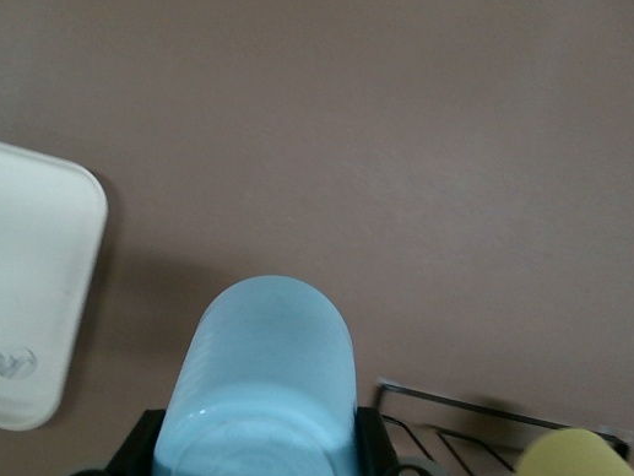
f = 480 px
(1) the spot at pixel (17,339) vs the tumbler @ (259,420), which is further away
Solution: The spot at pixel (17,339).
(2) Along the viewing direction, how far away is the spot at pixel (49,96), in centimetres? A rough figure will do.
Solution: About 37 cm.
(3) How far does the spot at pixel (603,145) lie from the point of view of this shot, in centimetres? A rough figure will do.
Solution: About 42 cm.
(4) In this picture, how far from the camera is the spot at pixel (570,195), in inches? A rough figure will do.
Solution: About 16 in.
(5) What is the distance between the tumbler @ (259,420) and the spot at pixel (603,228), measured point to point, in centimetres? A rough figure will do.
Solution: About 40 cm.
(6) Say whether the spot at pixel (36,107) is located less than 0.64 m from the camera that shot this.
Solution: Yes.
